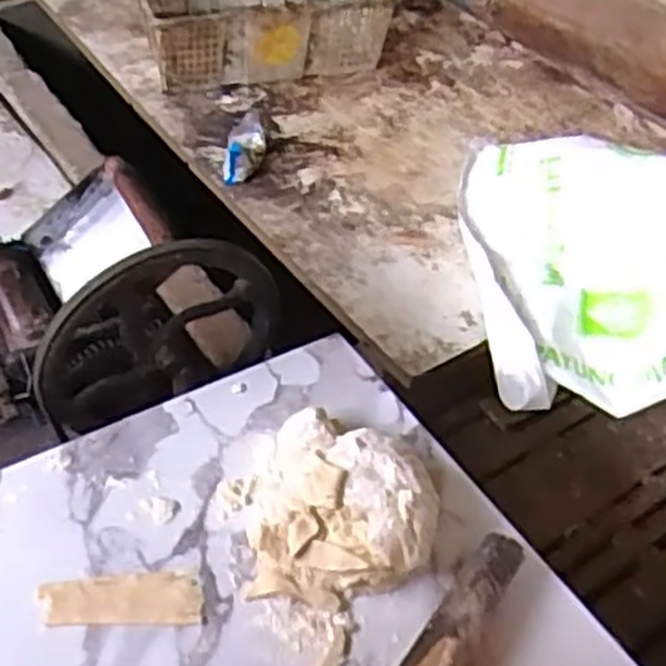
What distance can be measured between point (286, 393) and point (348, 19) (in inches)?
36.72

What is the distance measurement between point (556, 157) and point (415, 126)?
1.144ft

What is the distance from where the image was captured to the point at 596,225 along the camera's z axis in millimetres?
1197

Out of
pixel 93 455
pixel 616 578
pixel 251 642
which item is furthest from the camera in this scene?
pixel 616 578

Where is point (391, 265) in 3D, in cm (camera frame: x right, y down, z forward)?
(8.4, -9.9, 129.4)

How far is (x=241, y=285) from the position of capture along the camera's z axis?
0.873m

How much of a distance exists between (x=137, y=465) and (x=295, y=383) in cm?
17.3

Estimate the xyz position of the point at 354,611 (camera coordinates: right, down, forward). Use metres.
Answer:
(0.015, 0.212, 0.706)

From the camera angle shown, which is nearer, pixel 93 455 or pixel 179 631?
pixel 179 631

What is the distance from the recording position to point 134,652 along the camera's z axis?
665 millimetres

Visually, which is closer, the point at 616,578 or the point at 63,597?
the point at 63,597

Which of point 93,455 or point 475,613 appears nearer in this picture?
point 475,613

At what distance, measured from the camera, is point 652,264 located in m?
1.171

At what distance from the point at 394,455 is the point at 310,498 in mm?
79

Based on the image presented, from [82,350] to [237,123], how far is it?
2.308 feet

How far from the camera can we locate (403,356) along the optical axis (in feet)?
3.831

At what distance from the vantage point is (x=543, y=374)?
3.691 ft

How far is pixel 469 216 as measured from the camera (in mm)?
1249

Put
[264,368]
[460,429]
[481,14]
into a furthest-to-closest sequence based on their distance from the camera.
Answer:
[481,14]
[460,429]
[264,368]

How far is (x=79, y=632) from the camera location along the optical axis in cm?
67.0

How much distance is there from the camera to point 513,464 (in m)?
1.305

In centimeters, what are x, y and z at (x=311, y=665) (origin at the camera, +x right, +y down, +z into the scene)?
(-1.7, 24.0, 66.9)

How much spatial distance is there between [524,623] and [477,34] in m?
1.398
